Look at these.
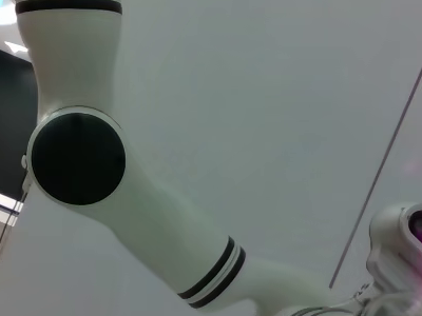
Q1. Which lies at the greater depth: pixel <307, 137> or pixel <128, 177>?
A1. Pixel <307, 137> is further away.

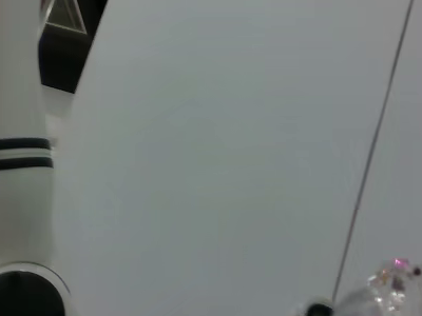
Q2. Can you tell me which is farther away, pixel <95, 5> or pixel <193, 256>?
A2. It would be pixel <95, 5>.

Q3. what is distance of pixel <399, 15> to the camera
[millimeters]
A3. Looks like 848 millimeters.

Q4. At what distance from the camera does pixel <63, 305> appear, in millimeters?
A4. 368 millimeters or so.

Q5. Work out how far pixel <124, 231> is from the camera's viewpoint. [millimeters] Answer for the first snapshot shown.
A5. It's 409 millimeters away.

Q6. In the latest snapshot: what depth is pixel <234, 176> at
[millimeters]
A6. Close to 790 millimeters.

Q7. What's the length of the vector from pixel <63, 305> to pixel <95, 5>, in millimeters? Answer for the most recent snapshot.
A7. Best guess: 3871 millimeters.

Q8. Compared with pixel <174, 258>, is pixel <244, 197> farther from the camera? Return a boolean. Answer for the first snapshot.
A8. true

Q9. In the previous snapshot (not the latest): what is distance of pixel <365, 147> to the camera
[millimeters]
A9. It's 776 millimeters away.

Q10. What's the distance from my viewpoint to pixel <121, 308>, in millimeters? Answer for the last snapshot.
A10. It's about 750 millimeters away.

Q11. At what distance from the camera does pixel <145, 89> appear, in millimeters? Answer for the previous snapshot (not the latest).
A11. Roughly 789 millimeters from the viewpoint.

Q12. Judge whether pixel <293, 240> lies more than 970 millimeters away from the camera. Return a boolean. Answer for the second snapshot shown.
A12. false

